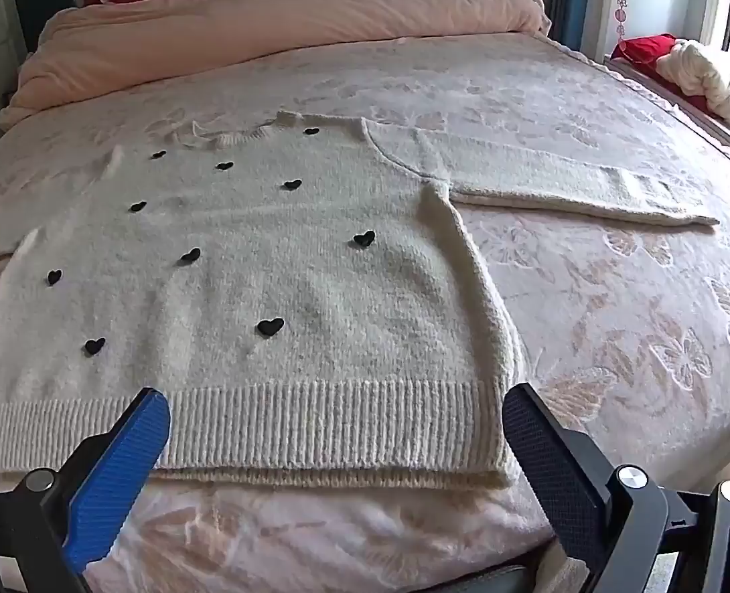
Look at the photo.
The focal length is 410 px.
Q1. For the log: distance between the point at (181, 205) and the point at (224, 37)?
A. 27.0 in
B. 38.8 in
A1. A.

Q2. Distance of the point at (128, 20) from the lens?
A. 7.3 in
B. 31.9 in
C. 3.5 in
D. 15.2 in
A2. B.

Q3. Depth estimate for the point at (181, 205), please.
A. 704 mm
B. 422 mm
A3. B.

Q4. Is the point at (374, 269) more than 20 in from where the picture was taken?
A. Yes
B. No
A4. B.

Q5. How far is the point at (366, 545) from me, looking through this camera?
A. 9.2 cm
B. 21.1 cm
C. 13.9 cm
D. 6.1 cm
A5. B.

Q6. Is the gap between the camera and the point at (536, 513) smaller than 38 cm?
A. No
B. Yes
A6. B.

